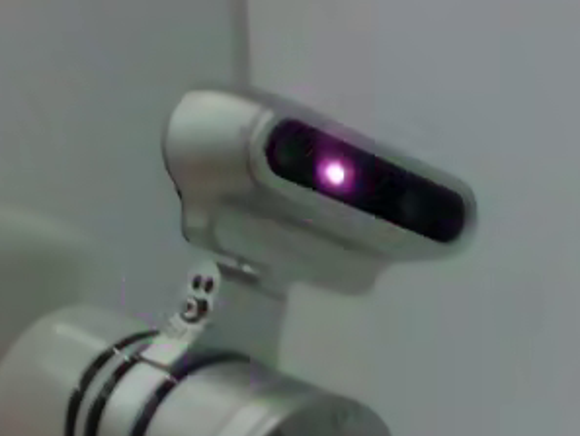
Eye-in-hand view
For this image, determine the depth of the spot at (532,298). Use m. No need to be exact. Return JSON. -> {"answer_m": 0.76}
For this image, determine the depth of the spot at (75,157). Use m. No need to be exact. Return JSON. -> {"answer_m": 1.29}
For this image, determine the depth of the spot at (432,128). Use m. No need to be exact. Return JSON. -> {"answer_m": 0.87}
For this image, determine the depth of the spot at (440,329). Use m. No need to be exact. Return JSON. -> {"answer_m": 0.88}
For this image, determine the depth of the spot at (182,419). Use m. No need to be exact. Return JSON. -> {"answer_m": 0.33}
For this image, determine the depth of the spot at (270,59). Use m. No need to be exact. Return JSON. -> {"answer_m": 1.21}
